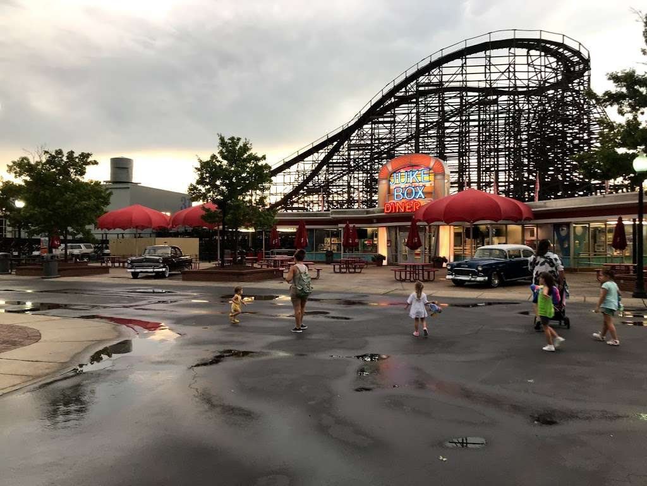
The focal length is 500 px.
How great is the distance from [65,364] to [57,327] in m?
3.62

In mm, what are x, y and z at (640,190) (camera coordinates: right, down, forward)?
(10861, -1787, 16984)

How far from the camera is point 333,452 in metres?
4.51

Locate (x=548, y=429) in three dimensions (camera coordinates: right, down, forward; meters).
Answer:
(2.30, 1.90, 5.05)

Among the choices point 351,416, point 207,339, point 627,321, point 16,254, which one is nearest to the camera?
point 351,416

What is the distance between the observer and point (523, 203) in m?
29.5

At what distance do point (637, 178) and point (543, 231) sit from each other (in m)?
12.8

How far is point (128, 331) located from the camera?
1066 centimetres

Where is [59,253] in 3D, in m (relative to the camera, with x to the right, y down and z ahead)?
(-22.51, 0.89, 42.28)

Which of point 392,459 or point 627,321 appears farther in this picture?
point 627,321

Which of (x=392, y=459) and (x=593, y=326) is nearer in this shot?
(x=392, y=459)

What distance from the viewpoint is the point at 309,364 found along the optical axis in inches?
307

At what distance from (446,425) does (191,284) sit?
18.4 meters

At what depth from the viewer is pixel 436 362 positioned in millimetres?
7922

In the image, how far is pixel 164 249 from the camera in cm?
2773

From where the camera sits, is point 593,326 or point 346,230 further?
point 346,230

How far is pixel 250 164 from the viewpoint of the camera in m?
25.1

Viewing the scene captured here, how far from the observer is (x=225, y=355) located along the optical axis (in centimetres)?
834

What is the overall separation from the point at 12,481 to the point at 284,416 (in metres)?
2.53

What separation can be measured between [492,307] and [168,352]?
974 cm

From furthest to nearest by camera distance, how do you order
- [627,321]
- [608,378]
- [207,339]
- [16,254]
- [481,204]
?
[16,254] → [481,204] → [627,321] → [207,339] → [608,378]

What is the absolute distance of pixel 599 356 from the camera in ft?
27.1

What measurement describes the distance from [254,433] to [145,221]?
36.5 metres
